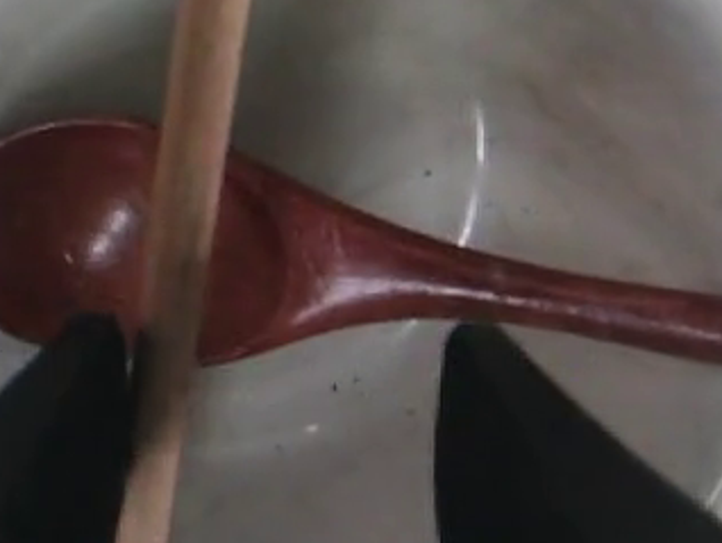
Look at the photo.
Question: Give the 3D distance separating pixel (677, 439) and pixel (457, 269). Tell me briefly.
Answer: I'd say 4.0 centimeters.

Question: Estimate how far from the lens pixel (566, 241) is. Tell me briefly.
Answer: Close to 17.6 centimeters.

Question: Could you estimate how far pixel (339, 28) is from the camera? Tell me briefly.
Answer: That's 16.7 centimeters.

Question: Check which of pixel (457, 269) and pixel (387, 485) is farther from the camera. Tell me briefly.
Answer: Pixel (387, 485), it's more distant.

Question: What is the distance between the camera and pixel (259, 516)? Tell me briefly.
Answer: Approximately 18.7 centimeters.

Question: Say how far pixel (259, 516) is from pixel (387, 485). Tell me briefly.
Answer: 2.1 centimeters or so.

